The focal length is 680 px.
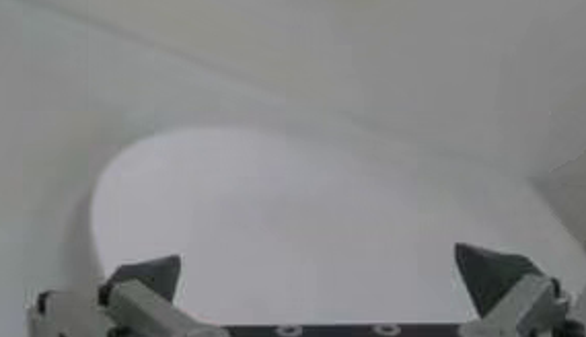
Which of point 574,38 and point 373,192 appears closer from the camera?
point 373,192

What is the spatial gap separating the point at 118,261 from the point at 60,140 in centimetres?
16.5

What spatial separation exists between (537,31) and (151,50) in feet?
1.306

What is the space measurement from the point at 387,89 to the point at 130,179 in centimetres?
38.8

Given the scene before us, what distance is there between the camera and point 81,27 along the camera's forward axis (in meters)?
0.663

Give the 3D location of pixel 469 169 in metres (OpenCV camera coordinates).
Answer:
(0.182, 0.000, 0.704)

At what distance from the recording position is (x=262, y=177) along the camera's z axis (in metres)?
0.480

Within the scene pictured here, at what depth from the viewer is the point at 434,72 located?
2.324ft

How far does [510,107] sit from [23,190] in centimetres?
51.9

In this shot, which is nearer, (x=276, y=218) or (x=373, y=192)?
(x=276, y=218)

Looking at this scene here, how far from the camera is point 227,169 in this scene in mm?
464

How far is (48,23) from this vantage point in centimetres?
64.2

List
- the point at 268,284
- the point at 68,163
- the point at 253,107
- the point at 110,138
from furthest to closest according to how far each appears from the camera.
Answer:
1. the point at 253,107
2. the point at 110,138
3. the point at 68,163
4. the point at 268,284

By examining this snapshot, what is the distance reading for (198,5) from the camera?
0.678 metres

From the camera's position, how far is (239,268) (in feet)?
1.268

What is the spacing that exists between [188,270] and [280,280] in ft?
0.186

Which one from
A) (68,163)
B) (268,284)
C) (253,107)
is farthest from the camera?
(253,107)

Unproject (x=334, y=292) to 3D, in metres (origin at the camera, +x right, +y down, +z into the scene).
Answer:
(0.024, 0.072, 0.403)

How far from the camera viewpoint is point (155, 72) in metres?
0.627

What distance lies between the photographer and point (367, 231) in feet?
1.582

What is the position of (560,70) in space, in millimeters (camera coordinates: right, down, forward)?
(282, -104, 710)

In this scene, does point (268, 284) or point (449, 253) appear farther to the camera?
point (449, 253)

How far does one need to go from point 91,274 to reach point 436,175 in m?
0.397
